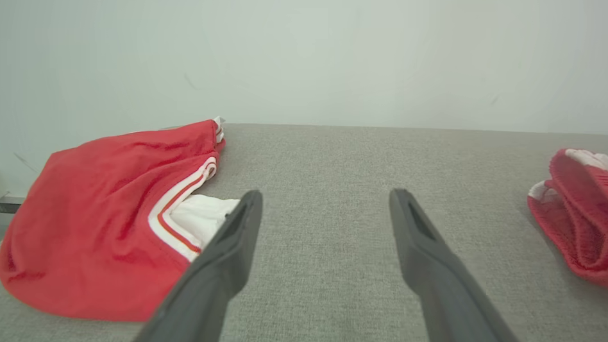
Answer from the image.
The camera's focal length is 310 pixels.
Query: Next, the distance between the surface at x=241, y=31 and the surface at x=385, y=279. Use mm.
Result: ~527mm
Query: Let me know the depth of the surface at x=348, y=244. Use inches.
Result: It's roughly 9.4in from the lens.
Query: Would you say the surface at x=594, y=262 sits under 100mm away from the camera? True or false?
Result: false
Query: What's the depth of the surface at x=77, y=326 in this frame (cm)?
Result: It's about 20.1cm away.
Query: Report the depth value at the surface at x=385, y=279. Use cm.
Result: Maybe 21.0cm.
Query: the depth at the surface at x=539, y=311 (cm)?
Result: Looks like 18.0cm.
